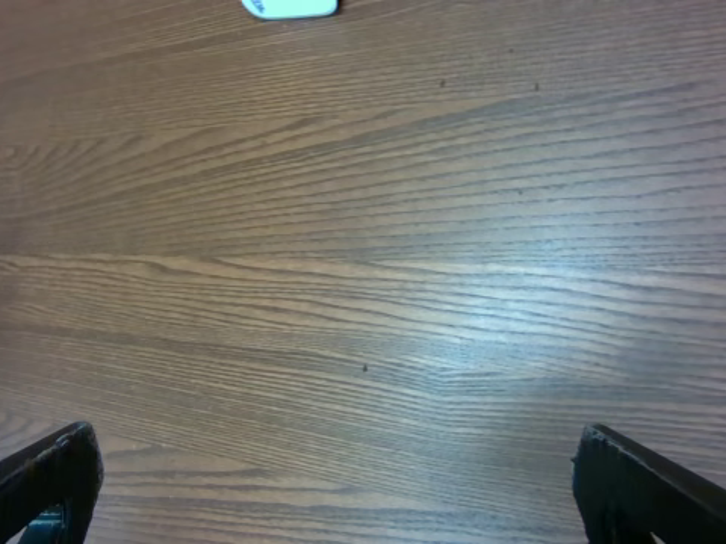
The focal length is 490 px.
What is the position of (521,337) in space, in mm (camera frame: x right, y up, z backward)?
(103, -43, -329)

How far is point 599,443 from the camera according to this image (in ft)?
0.292

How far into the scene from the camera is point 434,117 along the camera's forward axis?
0.371 m

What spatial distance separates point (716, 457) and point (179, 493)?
14.70 inches

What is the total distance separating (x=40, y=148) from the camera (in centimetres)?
51.0

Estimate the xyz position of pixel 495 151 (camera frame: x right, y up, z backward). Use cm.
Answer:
(9.3, 8.5, -35.2)

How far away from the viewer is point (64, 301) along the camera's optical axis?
0.465 meters

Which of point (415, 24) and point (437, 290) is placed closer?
point (437, 290)

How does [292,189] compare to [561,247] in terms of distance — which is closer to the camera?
[561,247]

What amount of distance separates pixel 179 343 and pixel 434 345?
0.219m

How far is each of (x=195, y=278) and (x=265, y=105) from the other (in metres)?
0.163

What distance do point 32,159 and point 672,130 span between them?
0.590 metres

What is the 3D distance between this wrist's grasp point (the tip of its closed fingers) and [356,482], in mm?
279

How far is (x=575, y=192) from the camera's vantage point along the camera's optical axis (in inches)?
13.04

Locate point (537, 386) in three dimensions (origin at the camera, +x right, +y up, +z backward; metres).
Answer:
(0.111, -0.073, -0.321)

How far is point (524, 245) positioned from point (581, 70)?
12.7 centimetres

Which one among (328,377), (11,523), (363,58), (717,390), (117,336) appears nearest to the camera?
(11,523)

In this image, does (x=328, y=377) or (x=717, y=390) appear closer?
(x=717, y=390)

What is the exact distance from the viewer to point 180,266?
42.5 cm

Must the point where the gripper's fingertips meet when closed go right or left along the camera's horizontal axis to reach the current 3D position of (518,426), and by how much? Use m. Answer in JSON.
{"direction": "right", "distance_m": 0.105}

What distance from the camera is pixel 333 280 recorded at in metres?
0.377

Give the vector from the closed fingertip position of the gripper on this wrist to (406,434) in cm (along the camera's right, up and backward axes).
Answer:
(3.5, -7.8, -24.8)

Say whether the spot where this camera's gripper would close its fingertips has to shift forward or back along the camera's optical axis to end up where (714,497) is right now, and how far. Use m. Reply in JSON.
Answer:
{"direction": "back", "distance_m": 0.027}

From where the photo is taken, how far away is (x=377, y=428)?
350mm

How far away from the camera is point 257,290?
0.397 m

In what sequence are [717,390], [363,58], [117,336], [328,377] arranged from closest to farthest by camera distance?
[717,390], [328,377], [363,58], [117,336]

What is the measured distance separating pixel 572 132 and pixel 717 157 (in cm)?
8.4
